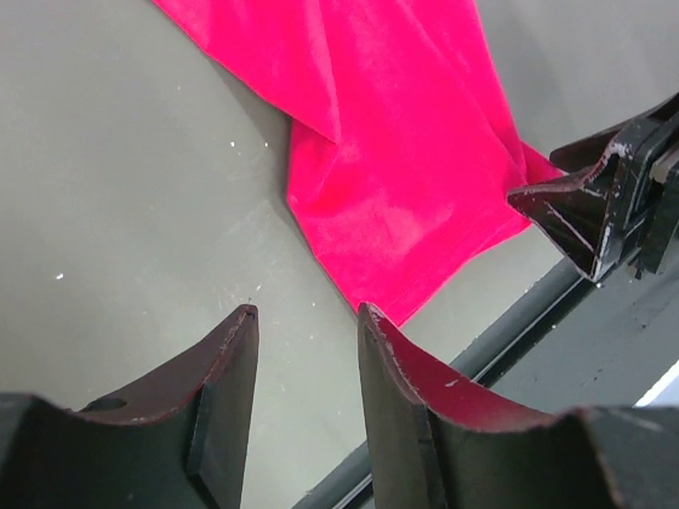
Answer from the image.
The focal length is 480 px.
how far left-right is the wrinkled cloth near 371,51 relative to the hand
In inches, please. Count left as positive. -1.6
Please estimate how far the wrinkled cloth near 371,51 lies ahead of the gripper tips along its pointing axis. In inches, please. 8.1
